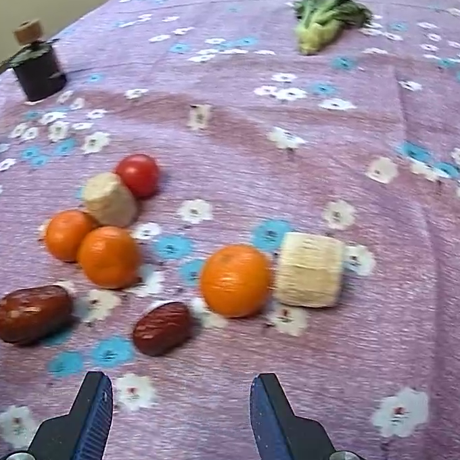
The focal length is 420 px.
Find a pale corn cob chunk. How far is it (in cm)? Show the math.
Position in the image: (311, 260)
Edges: (304, 306), (313, 235)
Span in pixels = sqrt((313 - 304)**2 + (306 - 235)**2) = 72 px
True span ~ 3.4 cm
Depth = focal length * true span / span in pixels = 420 * 3.4 / 72 = 19.8 cm
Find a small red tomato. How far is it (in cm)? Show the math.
Position in the image: (139, 172)
Edges: (126, 157), (156, 192)
Span in pixels = sqrt((156 - 126)**2 + (192 - 157)**2) = 46 px
True span ~ 3.1 cm
Depth = focal length * true span / span in pixels = 420 * 3.1 / 46 = 28.3 cm
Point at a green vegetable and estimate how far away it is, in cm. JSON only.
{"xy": [323, 16], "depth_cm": 36.5}
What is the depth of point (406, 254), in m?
0.196
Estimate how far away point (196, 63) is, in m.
0.394
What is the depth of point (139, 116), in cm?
34.7
